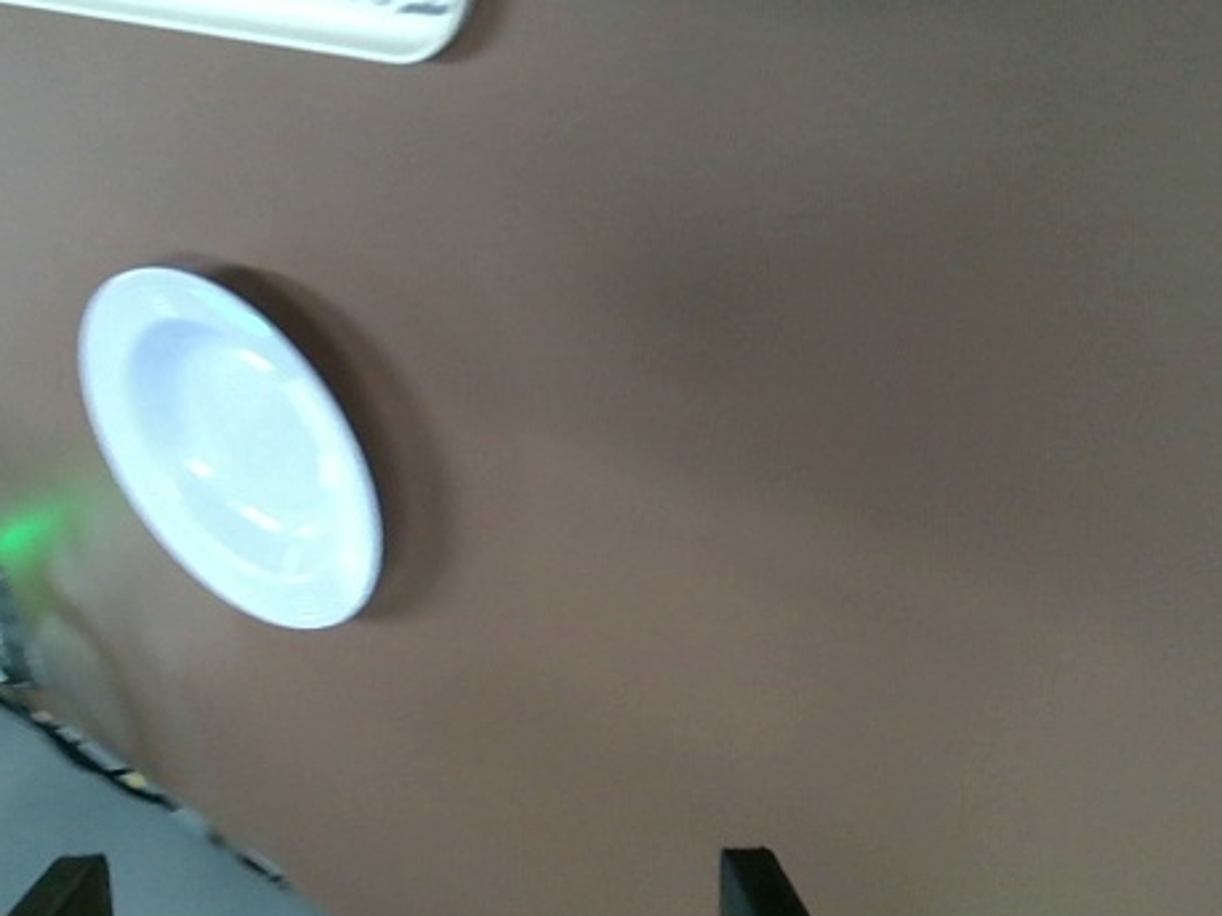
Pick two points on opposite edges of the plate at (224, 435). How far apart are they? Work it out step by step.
Real size ~ 21.8 cm
Edges: (118, 278), (345, 619)
Apparent size = sqrt((345 - 118)**2 + (619 - 278)**2) = 410 px
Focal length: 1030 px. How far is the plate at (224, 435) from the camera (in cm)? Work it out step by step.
Distance from the camera = focal length * real size / apparent size = 1030 * 21.8 / 410 = 54.8 cm
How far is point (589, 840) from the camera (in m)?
0.599
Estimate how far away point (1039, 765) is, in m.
0.396
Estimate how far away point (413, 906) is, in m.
0.782
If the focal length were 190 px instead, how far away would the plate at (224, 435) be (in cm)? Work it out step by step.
Distance from the camera = focal length * real size / apparent size = 190 * 21.8 / 410 = 10.1 cm
